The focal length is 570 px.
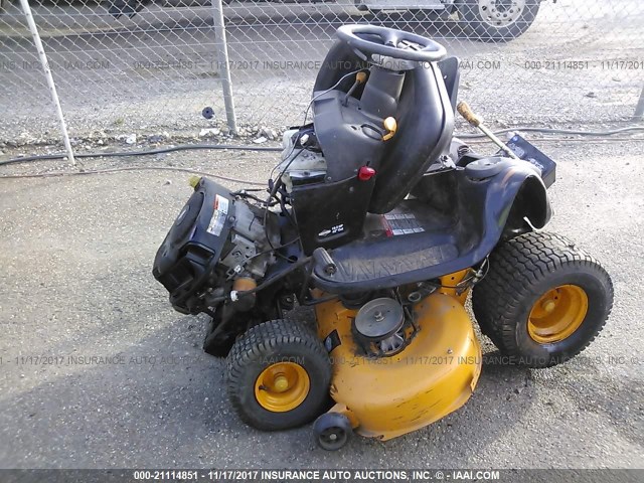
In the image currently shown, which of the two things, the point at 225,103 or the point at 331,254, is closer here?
the point at 331,254

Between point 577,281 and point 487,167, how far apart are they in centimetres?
63

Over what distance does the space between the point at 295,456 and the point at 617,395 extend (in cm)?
148

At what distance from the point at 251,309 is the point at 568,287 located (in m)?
1.40

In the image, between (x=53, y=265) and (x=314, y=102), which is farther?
(x=53, y=265)

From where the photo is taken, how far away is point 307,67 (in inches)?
255

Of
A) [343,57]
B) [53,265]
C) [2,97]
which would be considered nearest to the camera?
[343,57]

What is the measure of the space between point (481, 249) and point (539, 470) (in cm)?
92

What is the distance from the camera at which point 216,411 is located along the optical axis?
256 cm

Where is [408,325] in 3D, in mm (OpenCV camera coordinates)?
(371, 363, 2453)

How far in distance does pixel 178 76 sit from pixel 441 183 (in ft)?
14.7

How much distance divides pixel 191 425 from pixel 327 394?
2.05 feet

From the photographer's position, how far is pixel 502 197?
7.54 feet

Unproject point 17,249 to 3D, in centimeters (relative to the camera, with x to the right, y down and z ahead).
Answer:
(-197, 5, 367)

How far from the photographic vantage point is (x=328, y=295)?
2.51 meters

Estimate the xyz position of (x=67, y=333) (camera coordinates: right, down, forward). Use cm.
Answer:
(-135, 49, 301)

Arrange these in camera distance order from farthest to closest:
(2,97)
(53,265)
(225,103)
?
(2,97) → (225,103) → (53,265)

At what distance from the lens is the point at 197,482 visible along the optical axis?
89.4 inches

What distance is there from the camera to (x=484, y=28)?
689 centimetres

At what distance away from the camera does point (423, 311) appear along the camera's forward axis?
2.50m

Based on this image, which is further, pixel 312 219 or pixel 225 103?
pixel 225 103

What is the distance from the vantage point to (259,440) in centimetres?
241

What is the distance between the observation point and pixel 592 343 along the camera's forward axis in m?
2.87
